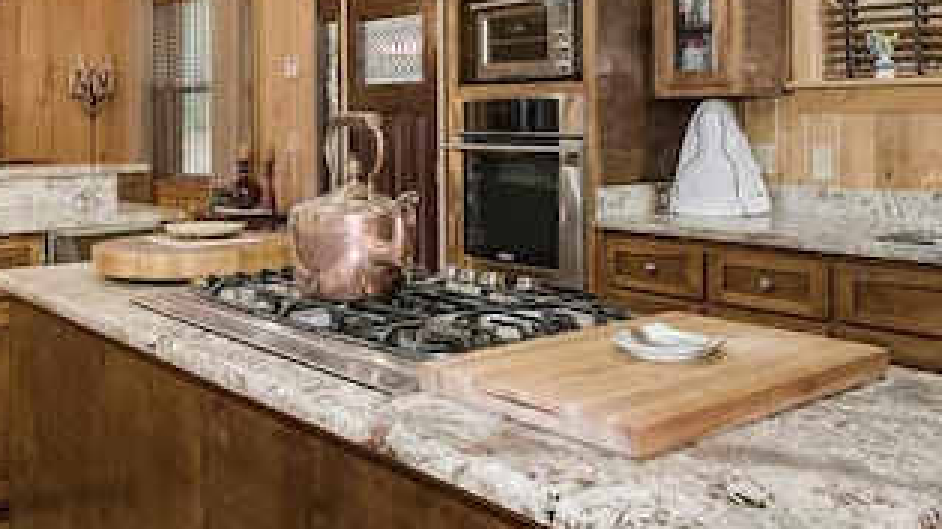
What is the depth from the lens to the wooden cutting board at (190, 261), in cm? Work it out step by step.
Edges: (90, 259), (290, 255)
True span parallel to the image plane ≈ 39.6 cm
Span in pixels = √((290 − 90)² + (259 − 255)²) = 200 px
Focal length ≈ 1050 px
Depth = focal length × true span / span in pixels = 1050 × 39.6 / 200 = 207.9 cm
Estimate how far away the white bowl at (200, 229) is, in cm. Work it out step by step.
Edges: (164, 229), (245, 229)
True span parallel to the image plane ≈ 17.6 cm
Span in pixels = 245 − 164 = 81 px
Depth = focal length × true span / span in pixels = 1050 × 17.6 / 81 = 228.1 cm
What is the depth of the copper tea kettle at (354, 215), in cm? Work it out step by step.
Edges: (351, 110), (351, 301)
True span parallel to the image plane ≈ 31.5 cm
Span in pixels = 301 − 110 = 191 px
Depth = focal length × true span / span in pixels = 1050 × 31.5 / 191 = 173.2 cm
